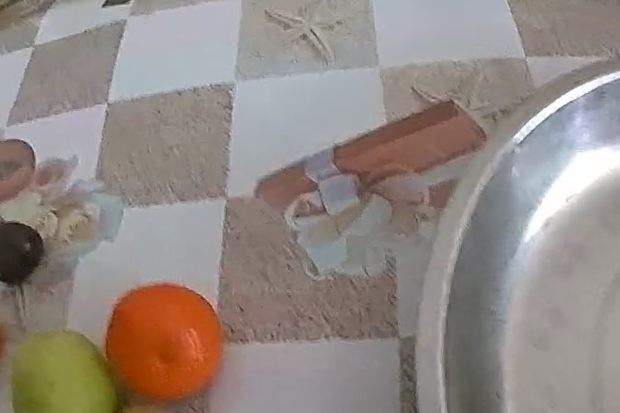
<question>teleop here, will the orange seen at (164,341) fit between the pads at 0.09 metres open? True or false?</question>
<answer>True</answer>
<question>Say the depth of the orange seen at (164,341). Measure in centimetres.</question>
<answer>Estimated at 18.0 centimetres.</answer>
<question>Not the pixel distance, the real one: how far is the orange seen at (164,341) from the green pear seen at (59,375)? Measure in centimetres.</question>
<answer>My estimate is 3.8 centimetres.</answer>
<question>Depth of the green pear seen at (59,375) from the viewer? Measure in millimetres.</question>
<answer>That's 182 millimetres.</answer>
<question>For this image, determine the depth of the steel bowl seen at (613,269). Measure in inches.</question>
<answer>Close to 7.0 inches.</answer>
